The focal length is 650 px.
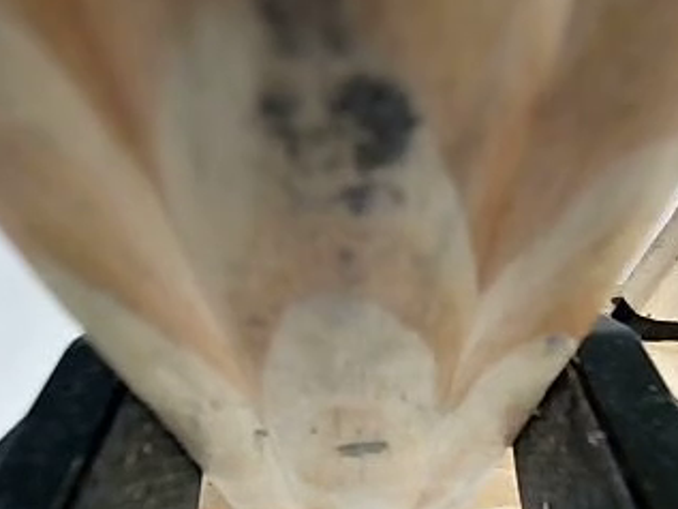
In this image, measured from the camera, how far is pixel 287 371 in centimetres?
6.1

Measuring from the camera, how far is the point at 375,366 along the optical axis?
0.061m

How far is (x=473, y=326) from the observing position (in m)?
0.059

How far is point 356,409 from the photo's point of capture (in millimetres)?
66

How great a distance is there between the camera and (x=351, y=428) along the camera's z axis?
6.9 cm

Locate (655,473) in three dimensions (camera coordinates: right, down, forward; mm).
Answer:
(29, 20, 58)

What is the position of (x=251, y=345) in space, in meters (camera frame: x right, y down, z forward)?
(-0.008, 0.008, 0.059)

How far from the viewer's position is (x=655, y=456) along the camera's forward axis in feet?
0.195

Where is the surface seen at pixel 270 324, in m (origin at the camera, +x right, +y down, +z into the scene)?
(-0.006, 0.006, 0.057)

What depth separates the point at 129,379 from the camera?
6.4 centimetres

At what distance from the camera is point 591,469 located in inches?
2.47

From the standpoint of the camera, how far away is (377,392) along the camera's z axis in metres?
0.064
